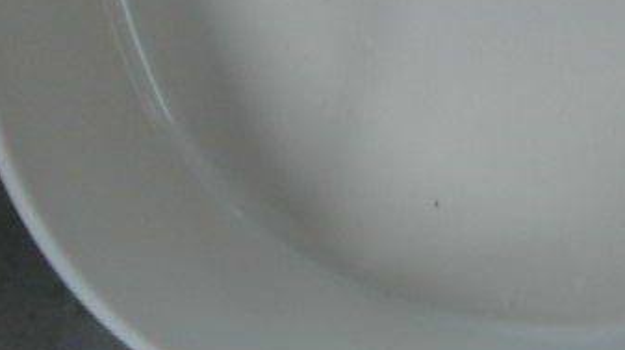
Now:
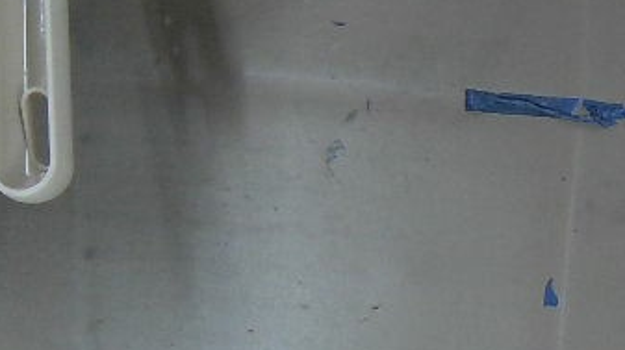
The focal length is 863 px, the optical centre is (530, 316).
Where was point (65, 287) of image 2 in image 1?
out of view
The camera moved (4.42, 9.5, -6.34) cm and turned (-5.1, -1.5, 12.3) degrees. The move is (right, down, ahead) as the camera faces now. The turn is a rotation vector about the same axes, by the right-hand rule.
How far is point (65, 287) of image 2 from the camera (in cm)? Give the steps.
Match in image 1: out of view, so can't triangulate
Depth by eye ≈ 45.3 cm
